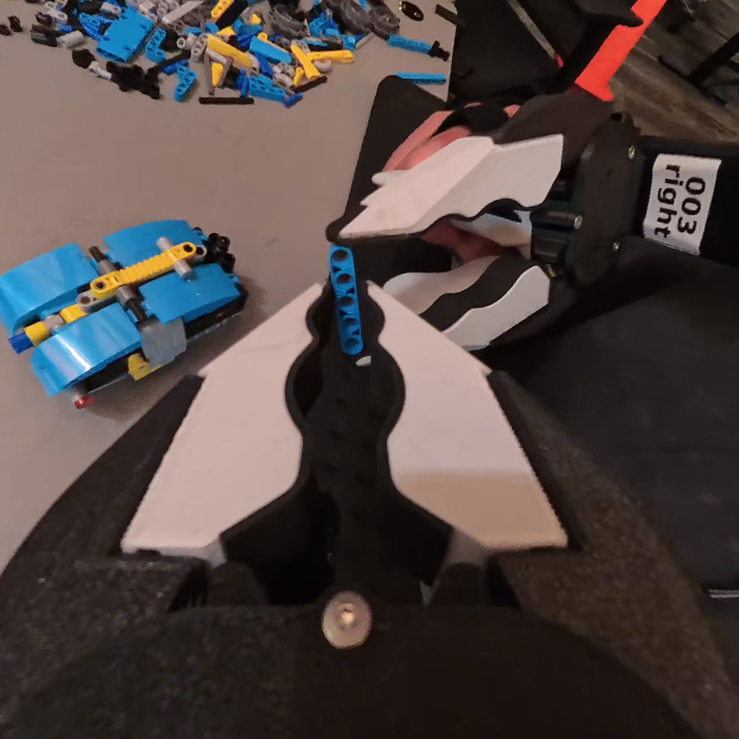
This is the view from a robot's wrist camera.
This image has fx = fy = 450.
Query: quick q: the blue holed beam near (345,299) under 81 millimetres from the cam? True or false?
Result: False.
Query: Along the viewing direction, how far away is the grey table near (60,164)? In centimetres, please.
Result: Approx. 28.5 centimetres.
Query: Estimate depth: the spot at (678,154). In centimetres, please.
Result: Approx. 18.7 centimetres.
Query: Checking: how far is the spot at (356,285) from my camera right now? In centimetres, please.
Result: Approx. 13.9 centimetres.
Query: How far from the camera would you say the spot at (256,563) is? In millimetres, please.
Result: Approx. 71 millimetres.
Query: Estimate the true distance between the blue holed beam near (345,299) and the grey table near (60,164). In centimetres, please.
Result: Approx. 27.5 centimetres.
